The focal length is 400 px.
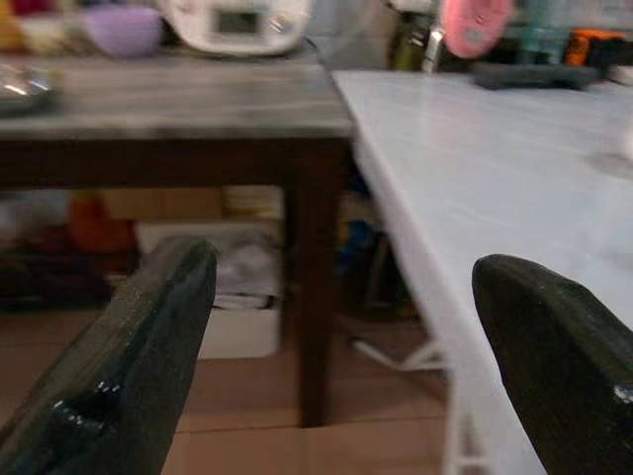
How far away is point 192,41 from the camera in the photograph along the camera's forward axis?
79.8cm

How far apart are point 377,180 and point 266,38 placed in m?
0.539

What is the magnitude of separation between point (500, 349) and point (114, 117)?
20.80 inches

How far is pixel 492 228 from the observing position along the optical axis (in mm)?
281

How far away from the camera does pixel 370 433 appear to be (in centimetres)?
90.6

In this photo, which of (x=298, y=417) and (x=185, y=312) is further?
(x=298, y=417)

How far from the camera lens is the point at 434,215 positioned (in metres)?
0.294

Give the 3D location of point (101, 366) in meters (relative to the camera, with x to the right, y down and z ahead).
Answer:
(-0.032, 0.019, 0.058)

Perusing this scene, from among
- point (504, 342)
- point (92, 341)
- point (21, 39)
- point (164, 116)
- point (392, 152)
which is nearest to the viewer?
point (92, 341)

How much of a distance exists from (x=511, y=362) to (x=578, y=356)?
21mm

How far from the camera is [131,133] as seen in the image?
1.570 ft

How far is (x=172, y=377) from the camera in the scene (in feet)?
0.241

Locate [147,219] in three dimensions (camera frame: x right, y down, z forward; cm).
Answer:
(-46.1, -4.7, 107.0)

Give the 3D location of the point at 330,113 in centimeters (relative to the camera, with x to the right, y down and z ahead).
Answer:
(1.4, -16.1, 52.5)

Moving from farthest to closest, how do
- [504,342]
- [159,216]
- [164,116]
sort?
[159,216] > [164,116] > [504,342]

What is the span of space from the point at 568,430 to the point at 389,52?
1134 millimetres

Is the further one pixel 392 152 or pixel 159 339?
pixel 392 152

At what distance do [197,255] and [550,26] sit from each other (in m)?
0.903

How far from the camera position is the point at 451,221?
0.288m

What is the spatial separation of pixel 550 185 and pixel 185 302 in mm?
359

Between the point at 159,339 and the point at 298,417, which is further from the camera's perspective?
the point at 298,417

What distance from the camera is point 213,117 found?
50.1cm

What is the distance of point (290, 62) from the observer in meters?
0.806
